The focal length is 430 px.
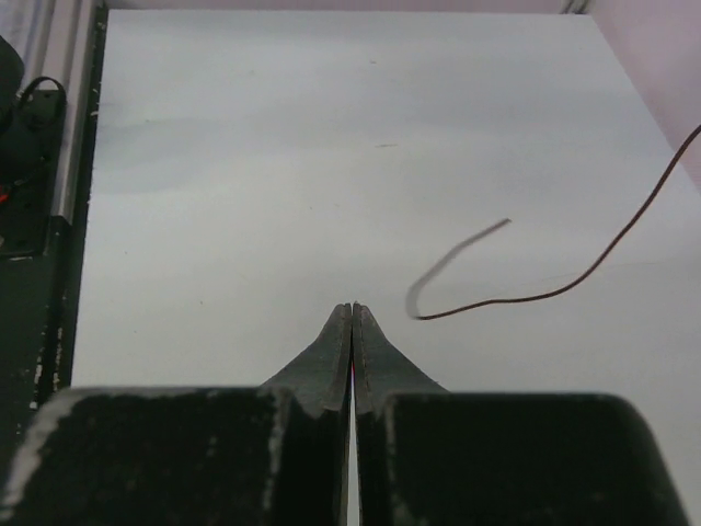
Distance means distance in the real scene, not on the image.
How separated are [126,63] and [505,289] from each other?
505 millimetres

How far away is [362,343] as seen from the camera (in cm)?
10.5

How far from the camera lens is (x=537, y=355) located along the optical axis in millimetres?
408

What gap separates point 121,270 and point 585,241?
0.481 meters

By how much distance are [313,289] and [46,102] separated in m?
0.358

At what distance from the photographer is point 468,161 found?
50.1 cm

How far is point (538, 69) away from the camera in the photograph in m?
0.591

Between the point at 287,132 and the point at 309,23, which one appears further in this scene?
the point at 309,23

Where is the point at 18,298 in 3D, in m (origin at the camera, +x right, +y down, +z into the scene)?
(-0.291, 0.028, 0.365)

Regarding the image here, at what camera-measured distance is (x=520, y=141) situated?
0.527m

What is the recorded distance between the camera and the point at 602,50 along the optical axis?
24.72 inches

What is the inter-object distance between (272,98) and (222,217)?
173 mm

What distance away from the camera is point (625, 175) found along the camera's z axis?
0.525 meters

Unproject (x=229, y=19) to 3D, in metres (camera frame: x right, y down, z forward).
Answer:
(-0.166, -0.326, 0.560)

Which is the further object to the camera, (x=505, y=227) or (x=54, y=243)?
(x=505, y=227)

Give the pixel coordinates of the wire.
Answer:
(570, 287)

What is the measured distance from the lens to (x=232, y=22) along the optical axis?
55.7 cm

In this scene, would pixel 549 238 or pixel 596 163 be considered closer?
pixel 549 238
